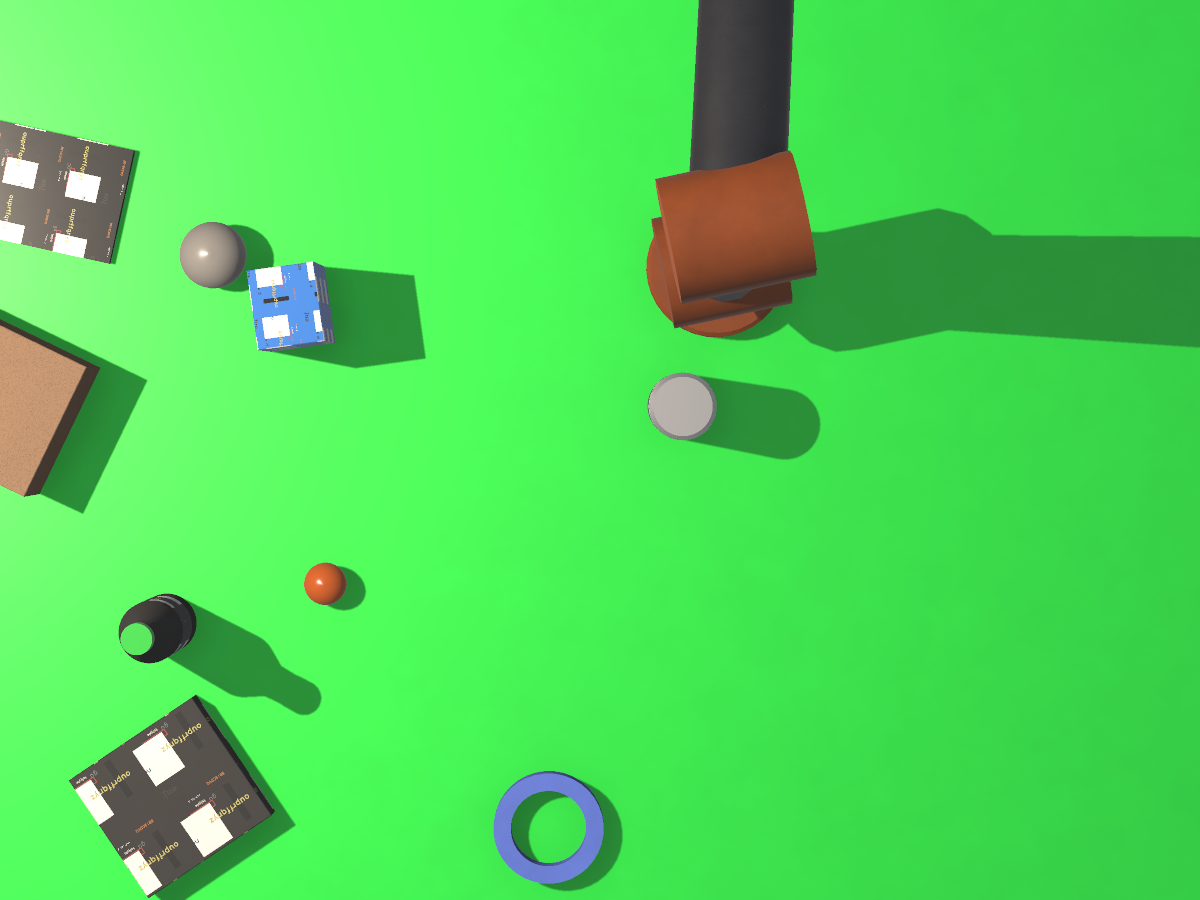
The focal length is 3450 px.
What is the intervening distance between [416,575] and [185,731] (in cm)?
27.9

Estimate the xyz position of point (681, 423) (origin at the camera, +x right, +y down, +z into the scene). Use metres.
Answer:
(0.080, -0.026, 3.366)

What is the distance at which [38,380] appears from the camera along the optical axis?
3392mm

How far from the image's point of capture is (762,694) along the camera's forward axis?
349.3cm

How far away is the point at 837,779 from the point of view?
3.49 meters

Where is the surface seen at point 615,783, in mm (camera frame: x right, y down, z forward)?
(16, 338, 3494)

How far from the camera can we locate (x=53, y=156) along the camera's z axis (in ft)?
11.39

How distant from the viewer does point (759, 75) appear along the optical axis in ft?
9.55

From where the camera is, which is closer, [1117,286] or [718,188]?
[718,188]

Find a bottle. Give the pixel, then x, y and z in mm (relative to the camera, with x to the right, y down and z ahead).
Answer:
[157,628], at (-424, 171, 3308)

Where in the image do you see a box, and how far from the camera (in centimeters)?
[172, 796], 345.8 centimeters

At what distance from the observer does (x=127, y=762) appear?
3458 mm

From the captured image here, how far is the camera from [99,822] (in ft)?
11.35

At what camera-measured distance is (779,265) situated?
286.3cm

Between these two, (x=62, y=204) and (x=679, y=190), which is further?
(x=62, y=204)

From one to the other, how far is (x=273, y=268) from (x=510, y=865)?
25.50 inches

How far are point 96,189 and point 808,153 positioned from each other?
71.9 centimetres

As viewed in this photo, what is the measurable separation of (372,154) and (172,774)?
0.66 m
